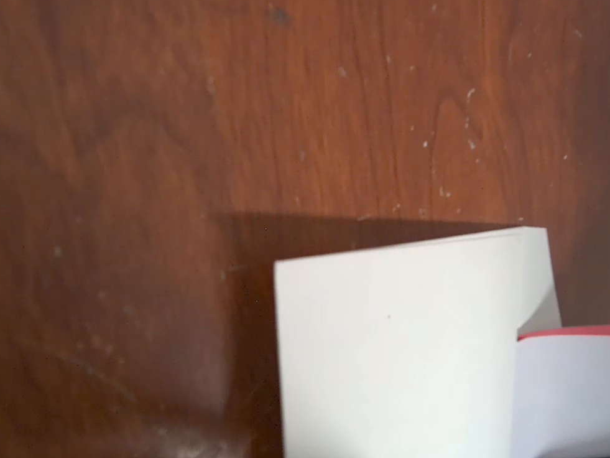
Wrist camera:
Q1. How much farther into the scene does the surface at (606, 231) lie than the surface at (320, 89) in inches? A rough figure will do.
A1. Looks like 4 in.

